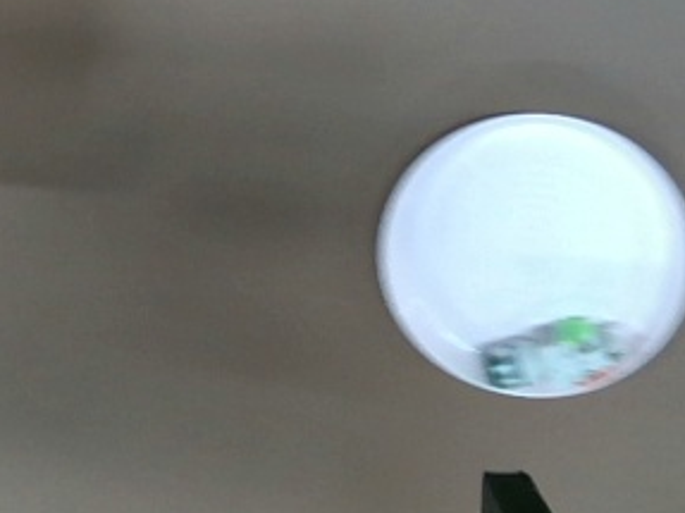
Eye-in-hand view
From the lens, point <621, 25> is about 543 mm away.
In camera coordinates, point <612, 433> has a depth of 631 mm.
Point <519, 175> lies at roughly 577 mm from the camera.
Point <335, 70> has a depth from the camera of 576 mm.
The distance from the camera to point <473, 99> is 570 mm.
Relative to the camera, point <445, 1> sits at a depth of 553 mm.
The scene depth at point <292, 375> is 653 mm.
